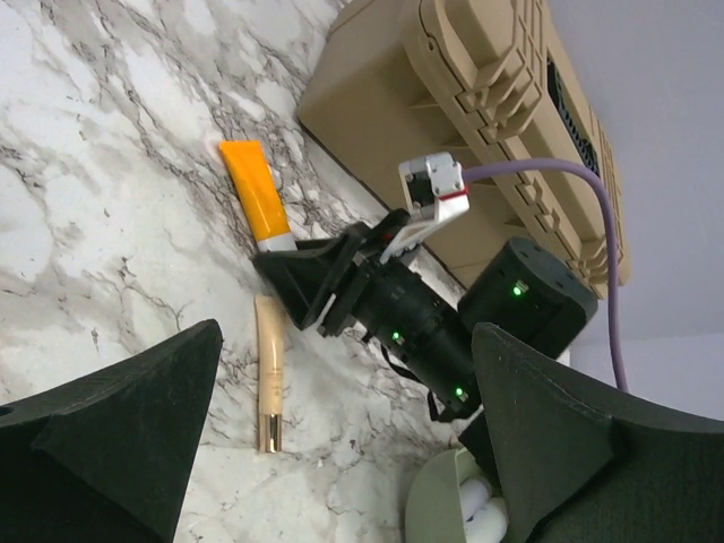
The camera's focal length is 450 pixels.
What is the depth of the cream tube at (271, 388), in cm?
37.2
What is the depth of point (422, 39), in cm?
33.0
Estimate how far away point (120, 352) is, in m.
0.29
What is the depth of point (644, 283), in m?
0.84
